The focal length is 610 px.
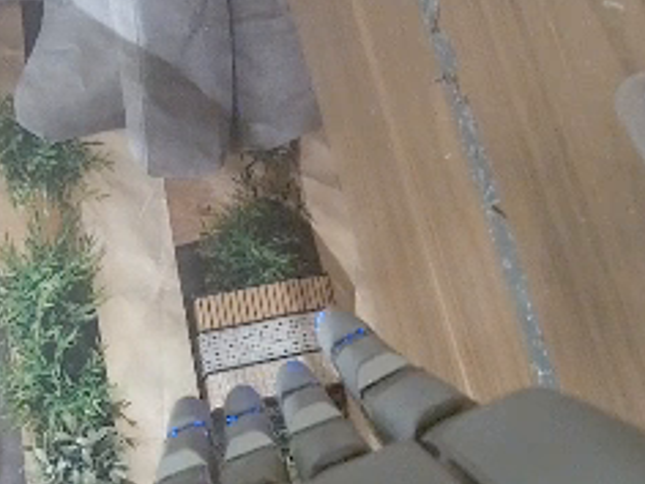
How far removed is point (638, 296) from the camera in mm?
203

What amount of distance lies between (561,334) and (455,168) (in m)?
0.095

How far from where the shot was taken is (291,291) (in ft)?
1.710

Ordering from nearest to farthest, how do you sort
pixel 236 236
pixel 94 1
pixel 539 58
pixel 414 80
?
pixel 539 58
pixel 414 80
pixel 236 236
pixel 94 1

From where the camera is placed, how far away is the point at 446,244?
1.128 feet

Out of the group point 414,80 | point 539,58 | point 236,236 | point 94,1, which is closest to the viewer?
point 539,58

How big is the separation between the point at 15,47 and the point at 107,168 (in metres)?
0.159

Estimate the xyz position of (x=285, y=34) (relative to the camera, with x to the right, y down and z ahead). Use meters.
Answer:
(-0.040, -0.170, 0.592)

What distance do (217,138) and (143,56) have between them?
0.116 meters

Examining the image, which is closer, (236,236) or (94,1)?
(236,236)

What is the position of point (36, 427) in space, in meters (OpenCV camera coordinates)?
(-0.241, 0.143, 0.469)

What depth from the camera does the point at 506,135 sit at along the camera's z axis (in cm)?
25.8

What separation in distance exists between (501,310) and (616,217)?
3.86 inches

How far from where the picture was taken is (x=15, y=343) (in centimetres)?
48.1

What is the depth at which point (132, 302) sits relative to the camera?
49.3 centimetres

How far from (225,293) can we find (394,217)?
0.163 m

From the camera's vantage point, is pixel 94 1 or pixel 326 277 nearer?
pixel 326 277

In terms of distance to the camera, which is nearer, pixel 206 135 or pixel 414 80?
pixel 414 80

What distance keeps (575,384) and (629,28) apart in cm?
12.0

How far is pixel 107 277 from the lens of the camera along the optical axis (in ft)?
1.623

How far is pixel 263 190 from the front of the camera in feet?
1.766

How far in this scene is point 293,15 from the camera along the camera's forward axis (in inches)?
22.84

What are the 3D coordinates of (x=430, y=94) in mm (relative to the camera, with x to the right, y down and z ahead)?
(49, -63, 321)
